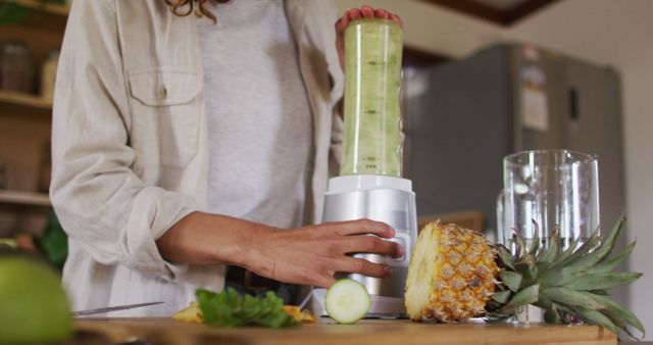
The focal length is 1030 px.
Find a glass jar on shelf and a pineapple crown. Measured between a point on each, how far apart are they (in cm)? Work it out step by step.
Glass jar on shelf: at (49, 75), depth ≈ 288.7 cm
Pineapple crown: at (565, 280), depth ≈ 121.1 cm
Offset in the image plane ≈ 112.8 cm
Depth offset = 288.7 − 121.1 = 167.6 cm
Distance = √(offset in the image plane² + depth offset²) = √(112.8² + 167.6²) = 202.0 cm
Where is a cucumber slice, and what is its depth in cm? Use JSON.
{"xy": [347, 301], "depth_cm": 113.3}
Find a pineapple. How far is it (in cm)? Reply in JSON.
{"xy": [515, 279], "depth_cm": 119.9}
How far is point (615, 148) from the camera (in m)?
3.506
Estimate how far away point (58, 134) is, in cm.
133.0
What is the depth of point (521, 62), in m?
3.353
